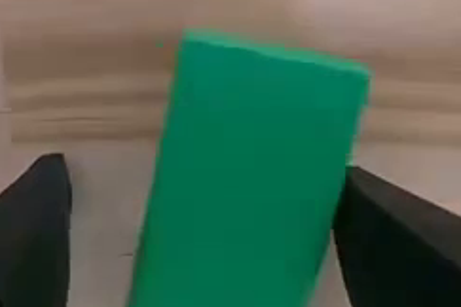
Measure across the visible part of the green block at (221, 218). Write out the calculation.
Physical size ≈ 2.8 cm
Endpoints: (149, 203), (327, 241)
Size in the image = √((327 - 149)² + (241 - 203)²) = 182 px
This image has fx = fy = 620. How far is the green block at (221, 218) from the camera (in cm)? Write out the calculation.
Depth = focal length × physical size / size in the image = 620 × 2.8 / 182 = 9.5 cm
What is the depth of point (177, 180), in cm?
9.4
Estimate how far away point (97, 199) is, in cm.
10.8
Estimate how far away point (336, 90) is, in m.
0.090
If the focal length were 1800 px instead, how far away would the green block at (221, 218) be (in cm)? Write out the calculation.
Depth = focal length × physical size / size in the image = 1800 × 2.8 / 182 = 27.7 cm
